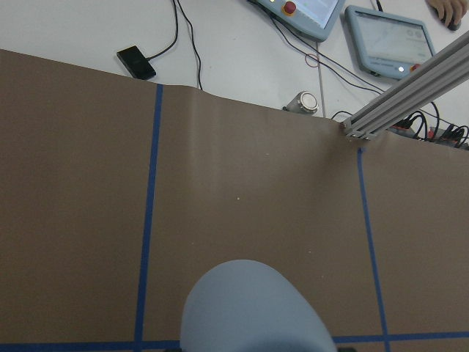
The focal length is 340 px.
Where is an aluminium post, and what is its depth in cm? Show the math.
Pixel: (402, 106)
Endpoints: (404, 79), (424, 106)
Span in pixels = √((424 - 404)² + (106 - 79)²) = 34 px
True span ≈ 5.8 cm
Distance = focal length × true span / span in pixels = 340 × 5.8 / 34 = 58.0 cm
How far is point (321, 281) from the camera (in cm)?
55.8
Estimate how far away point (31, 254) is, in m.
0.432
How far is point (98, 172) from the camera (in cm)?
49.3
